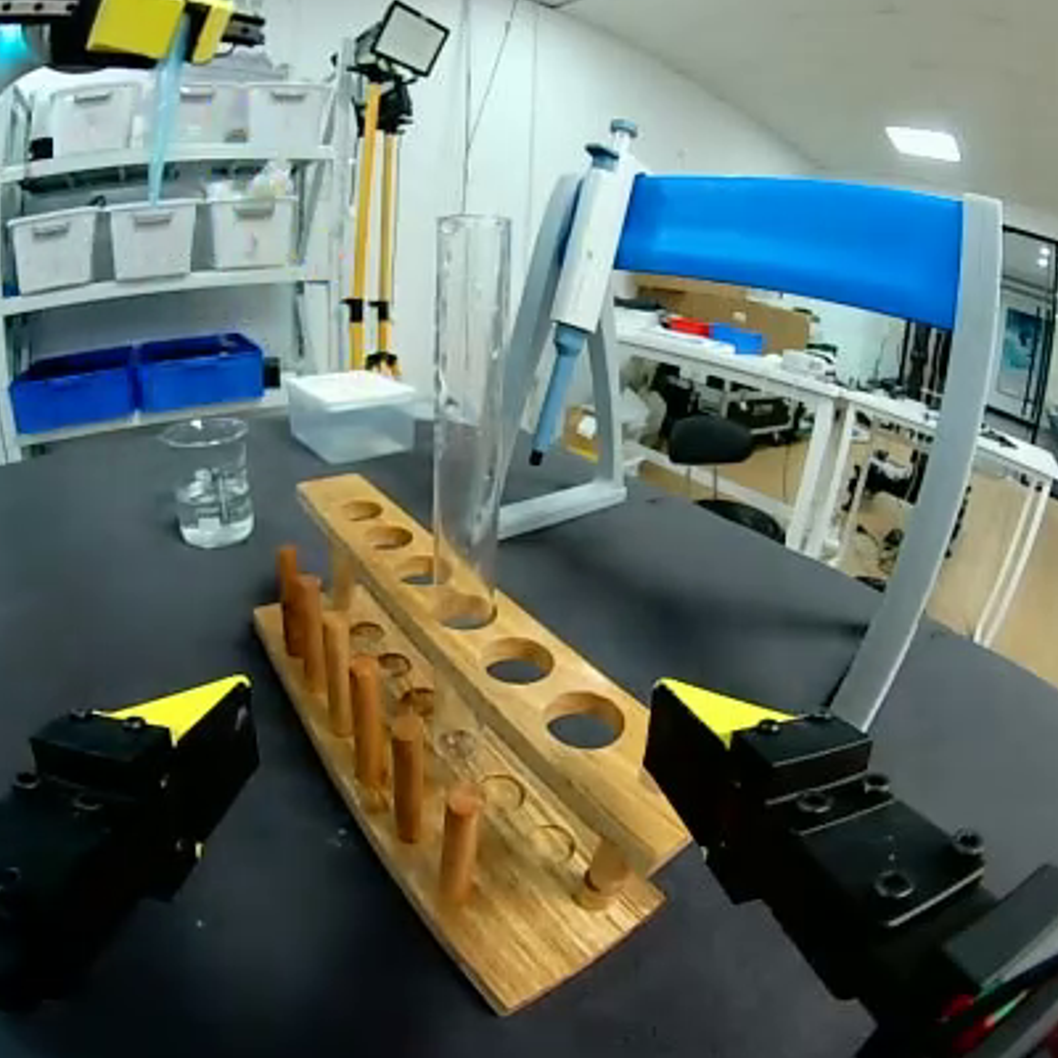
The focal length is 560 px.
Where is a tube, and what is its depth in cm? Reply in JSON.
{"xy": [472, 242], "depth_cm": 13.2}
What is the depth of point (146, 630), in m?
0.287
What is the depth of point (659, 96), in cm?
285.6
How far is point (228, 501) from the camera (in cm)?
37.7
